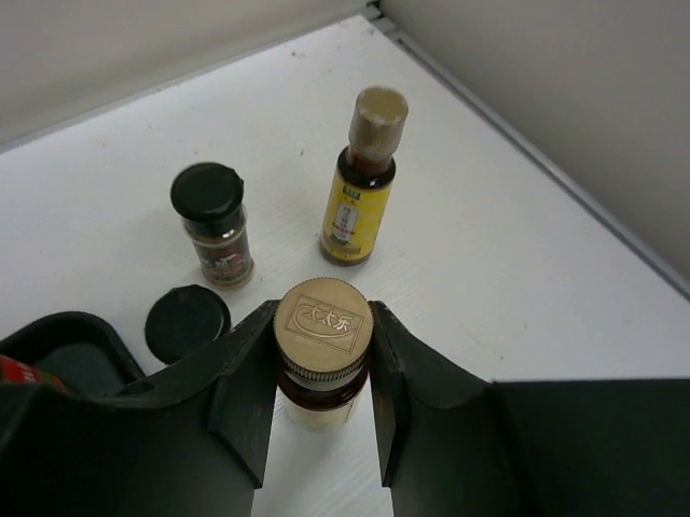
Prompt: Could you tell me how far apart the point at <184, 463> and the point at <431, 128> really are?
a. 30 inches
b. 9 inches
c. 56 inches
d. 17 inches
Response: d

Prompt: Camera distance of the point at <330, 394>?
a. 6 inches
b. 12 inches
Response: a

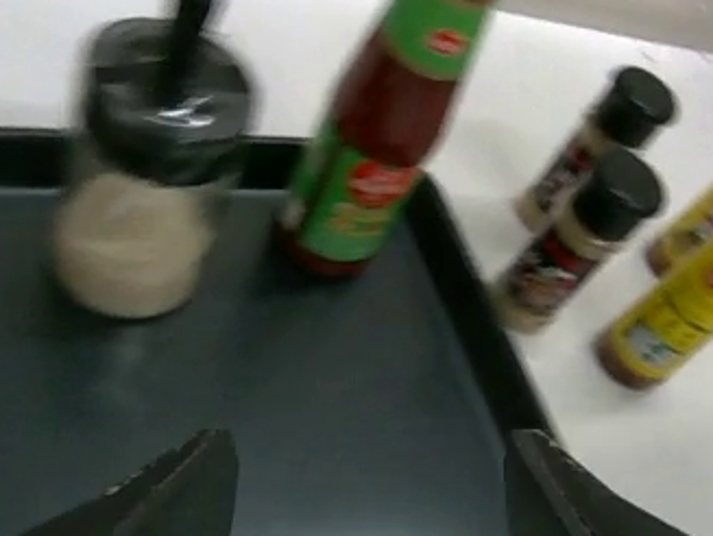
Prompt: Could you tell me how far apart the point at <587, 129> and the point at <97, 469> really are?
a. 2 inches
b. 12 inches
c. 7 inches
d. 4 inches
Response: b

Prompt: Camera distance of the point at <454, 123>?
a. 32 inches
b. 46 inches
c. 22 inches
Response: c

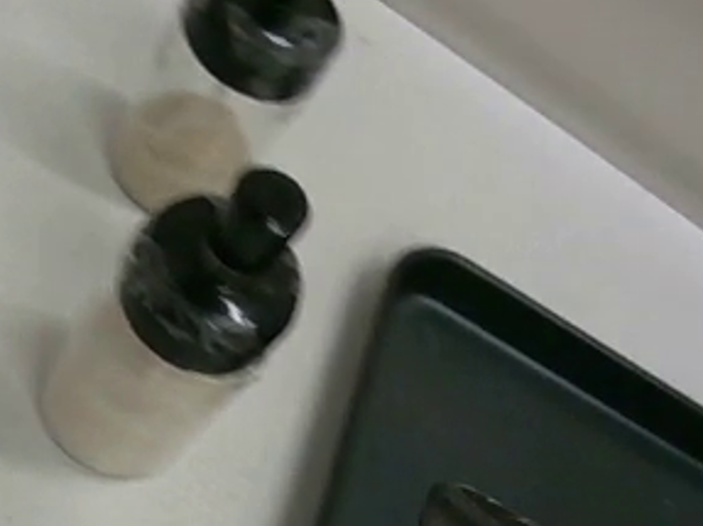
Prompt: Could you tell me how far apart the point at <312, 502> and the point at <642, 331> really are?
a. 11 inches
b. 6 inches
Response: a

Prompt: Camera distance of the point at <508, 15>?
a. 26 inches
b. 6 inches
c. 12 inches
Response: a

